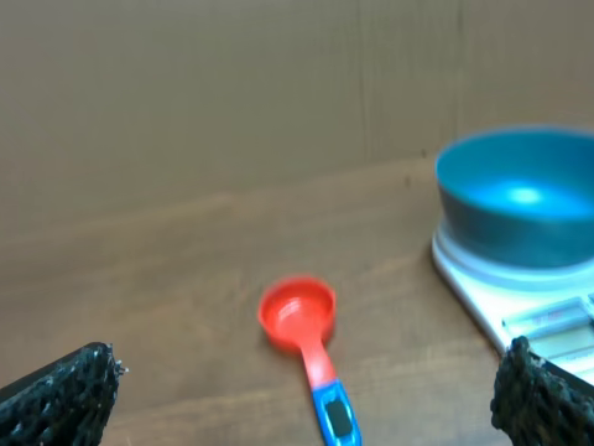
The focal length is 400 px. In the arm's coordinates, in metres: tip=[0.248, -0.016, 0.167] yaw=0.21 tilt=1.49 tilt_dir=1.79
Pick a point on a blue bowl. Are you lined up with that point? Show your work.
Blue bowl: at (551, 190)
Spot straight below the gripper: below the picture
Gap right in the picture ~ 0.223 m
Gap up in the picture ~ 0.291 m
Picture right, in the arm's axes = (cos(yaw), sin(yaw)) = (cos(0.21), sin(0.21)) = (0.978, 0.208)
Picture up, in the arm's axes = (-sin(yaw), cos(yaw)) = (-0.208, 0.978)
Move = gap right * picture right + gap up * picture up = 0.223 * (0.978, 0.208) + 0.291 * (-0.208, 0.978) = (0.158, 0.331) m
New position = tip + move = (0.248, -0.016) + (0.158, 0.331) = (0.406, 0.315) m
Length of the move = sqrt(0.158**2 + 0.331**2) = 0.367 m
Lined up (within 0.02 m)? 0.367 >= 0.02, so no
